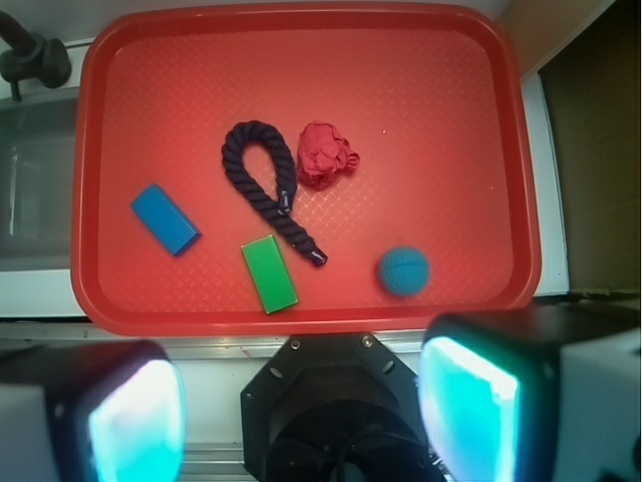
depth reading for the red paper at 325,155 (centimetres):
28
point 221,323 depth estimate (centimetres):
27
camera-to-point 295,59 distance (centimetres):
30
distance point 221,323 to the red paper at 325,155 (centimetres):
17
